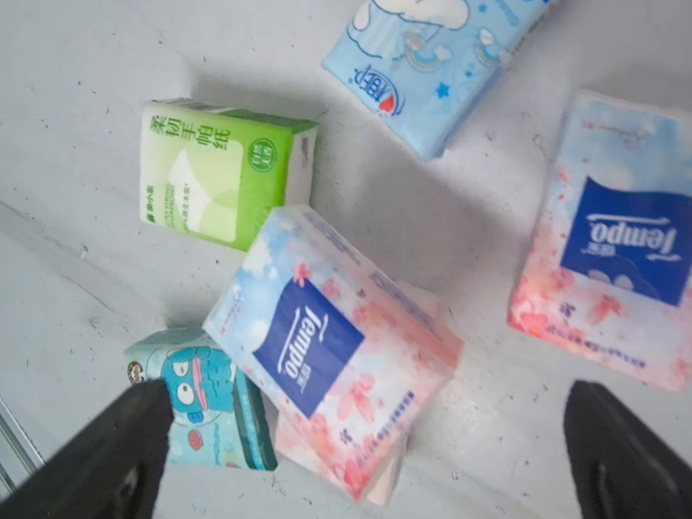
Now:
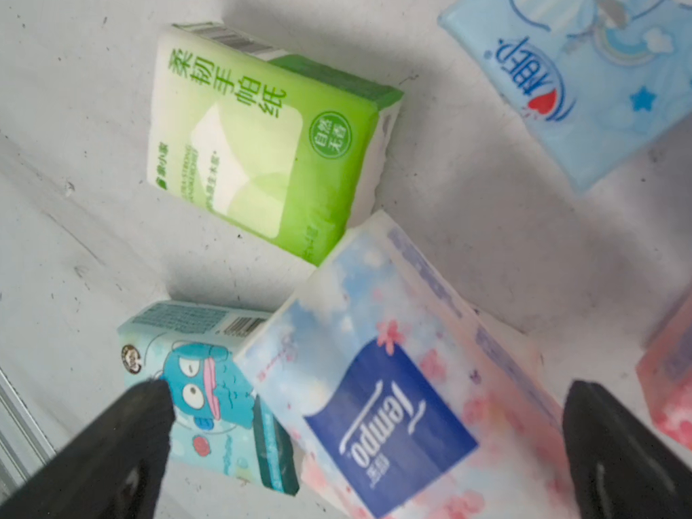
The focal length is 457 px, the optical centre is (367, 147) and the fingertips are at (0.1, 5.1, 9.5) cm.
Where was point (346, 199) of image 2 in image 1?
[279, 200]
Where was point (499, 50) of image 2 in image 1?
[356, 76]
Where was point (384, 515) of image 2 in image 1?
[312, 412]
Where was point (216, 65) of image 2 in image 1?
[182, 121]
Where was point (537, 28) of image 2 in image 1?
[375, 58]
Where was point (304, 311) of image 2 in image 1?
[246, 272]
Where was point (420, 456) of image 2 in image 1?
[329, 356]
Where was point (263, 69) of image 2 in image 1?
[214, 118]
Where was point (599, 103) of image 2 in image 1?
[419, 98]
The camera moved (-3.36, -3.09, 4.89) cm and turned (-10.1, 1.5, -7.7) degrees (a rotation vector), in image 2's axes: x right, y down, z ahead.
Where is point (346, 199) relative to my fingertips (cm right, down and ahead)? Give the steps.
In image 1: (279, 200)
Lens distortion: small
Corrected for the turn = (279, 200) rotated by (10.1, -1.5, 7.7) degrees = (266, 106)
Shift in y = 106 - 199 = -93 px
Pixels from centre = 106 - 147 = -41 px
Depth = (focal length * move down - pixels from centre * move ahead) / shift = (457 * (-3.09) - (-41) * 4.89) / (-93) = (-1412.13 - (-200.49)) / (-93) = -1211.64 / (-93) = 13.0 cm
Right of the camera = (x - centre x) * depth / focal length = (346 - 367) * 13.0 / 457 = -0.6 cm
Down from the camera = (y - centre y) * depth / focal length = (199 - 147) * 13.0 / 457 = 1.5 cm
Offset = (right, down, depth) - fingertips = (-0.6, 1.5, 13.0) - (0.1, 5.1, 9.5) = (-0.7, -3.6, 3.5) cm
Is that point where the fingertips would close? no
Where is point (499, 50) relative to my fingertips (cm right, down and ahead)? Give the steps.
In image 1: (356, 76)
Lens distortion: small
Corrected for the turn = (356, 76) rotated by (10.1, -1.5, 7.7) degrees = (359, -11)
Shift in x = 359 - 499 = -140 px
Pixels from centre = 359 - 367 = -8 px
Depth = (focal length * move right - pixels from centre * move ahead) / shift = (457 * (-3.36) - (-8) * 4.89) / (-140) = (-1535.52 - (-39.12)) / (-140) = -1496.4 / (-140) = 10.7 cm
Right of the camera ~ 3.1 cm
Down from the camera ~ -2.1 cm
Offset = (right, down, depth) - fingertips = (3.1, -2.1, 10.7) - (0.1, 5.1, 9.5) = (3.0, -7.2, 1.2) cm
Is that point where the fingertips would close? no
